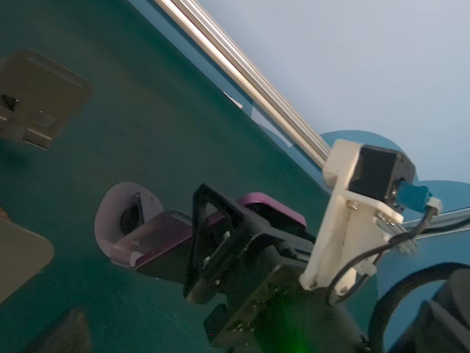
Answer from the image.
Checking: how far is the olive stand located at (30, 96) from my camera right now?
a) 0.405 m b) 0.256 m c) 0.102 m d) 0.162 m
b)
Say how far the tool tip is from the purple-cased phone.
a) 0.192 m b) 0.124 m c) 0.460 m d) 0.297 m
a)
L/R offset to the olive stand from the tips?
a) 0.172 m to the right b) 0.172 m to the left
b)
